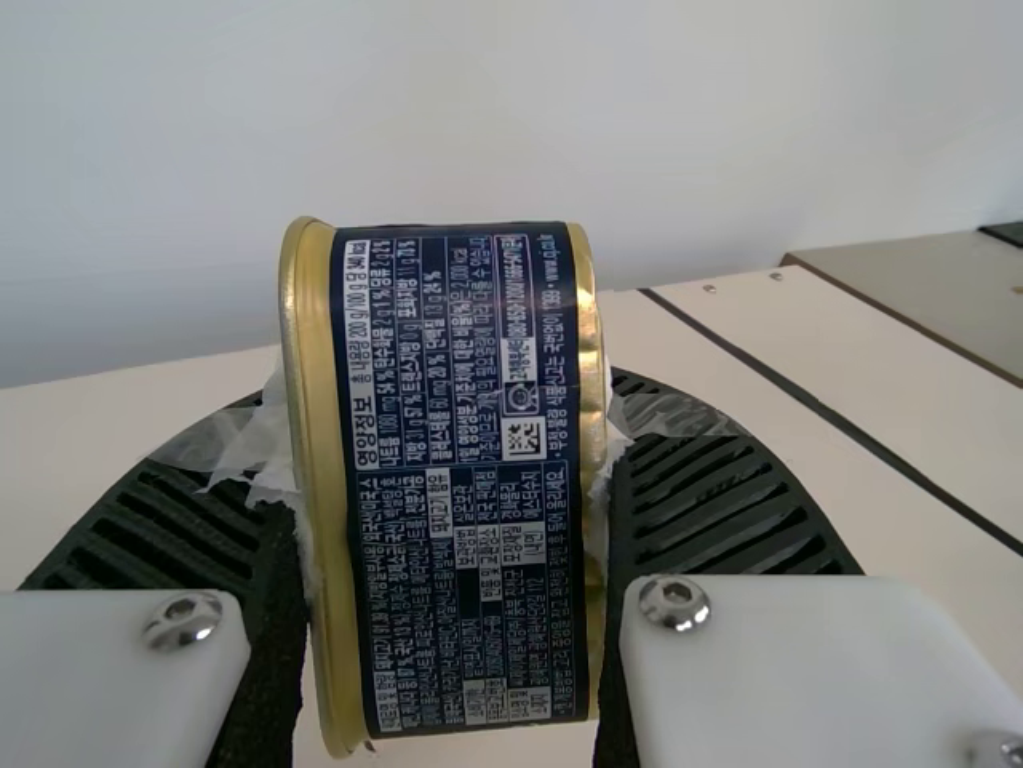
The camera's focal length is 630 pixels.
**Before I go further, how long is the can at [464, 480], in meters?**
0.083 meters

